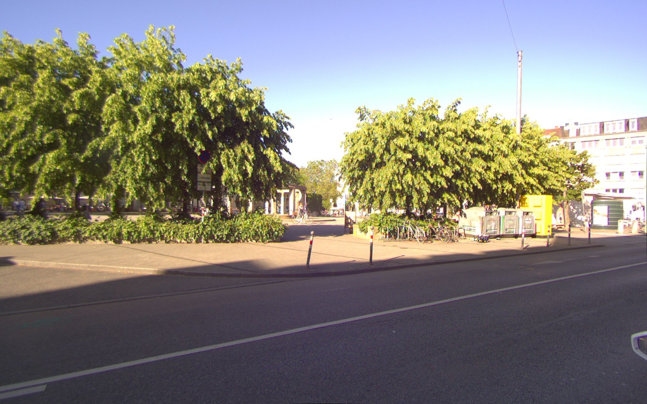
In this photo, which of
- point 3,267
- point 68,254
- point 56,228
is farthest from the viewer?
point 56,228

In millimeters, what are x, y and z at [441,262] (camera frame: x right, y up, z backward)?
(3468, -1687, -9985)

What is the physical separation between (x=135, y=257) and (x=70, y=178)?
550 cm

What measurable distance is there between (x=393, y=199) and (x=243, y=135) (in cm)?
799

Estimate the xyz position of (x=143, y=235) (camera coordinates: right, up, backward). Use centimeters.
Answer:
(-716, -116, -1303)

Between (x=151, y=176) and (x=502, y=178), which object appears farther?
(x=502, y=178)

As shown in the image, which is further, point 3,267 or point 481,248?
point 481,248

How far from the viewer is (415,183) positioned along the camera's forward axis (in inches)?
594

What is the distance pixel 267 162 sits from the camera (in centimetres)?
1440

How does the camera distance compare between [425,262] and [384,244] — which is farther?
[384,244]

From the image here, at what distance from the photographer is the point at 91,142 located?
11701 millimetres

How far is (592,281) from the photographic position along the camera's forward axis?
22.9ft

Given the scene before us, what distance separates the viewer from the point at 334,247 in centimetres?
1247

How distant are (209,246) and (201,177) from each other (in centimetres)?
315

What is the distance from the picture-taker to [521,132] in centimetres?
2031

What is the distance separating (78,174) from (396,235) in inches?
514

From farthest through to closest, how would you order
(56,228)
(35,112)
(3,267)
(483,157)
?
(483,157), (56,228), (35,112), (3,267)

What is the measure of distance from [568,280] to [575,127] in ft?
271

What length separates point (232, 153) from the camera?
13.1m

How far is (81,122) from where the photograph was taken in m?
13.9

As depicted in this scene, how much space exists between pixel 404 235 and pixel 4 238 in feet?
52.4

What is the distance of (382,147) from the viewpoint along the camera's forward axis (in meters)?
16.1

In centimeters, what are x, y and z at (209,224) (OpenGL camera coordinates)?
(-473, -78, -1344)
